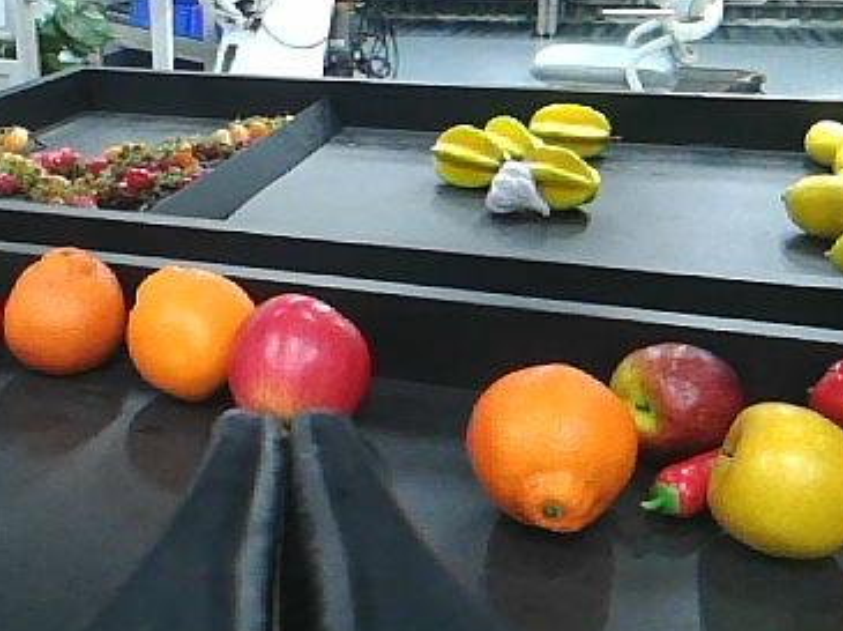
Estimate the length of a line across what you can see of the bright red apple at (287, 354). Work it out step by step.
Real size ≈ 9.4 cm
Endpoints: (236, 340), (371, 379)
Apparent size = √((371 − 236)² + (379 − 340)²) = 141 px
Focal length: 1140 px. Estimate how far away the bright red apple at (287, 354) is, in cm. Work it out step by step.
Depth = focal length × real size ÷ apparent size = 1140 × 9.4 ÷ 141 = 76.0 cm
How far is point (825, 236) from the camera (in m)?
1.153
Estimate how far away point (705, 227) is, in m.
1.197
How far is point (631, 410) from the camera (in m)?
0.724
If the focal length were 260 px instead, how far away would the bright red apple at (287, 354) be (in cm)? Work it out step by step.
Depth = focal length × real size ÷ apparent size = 260 × 9.4 ÷ 141 = 17.3 cm
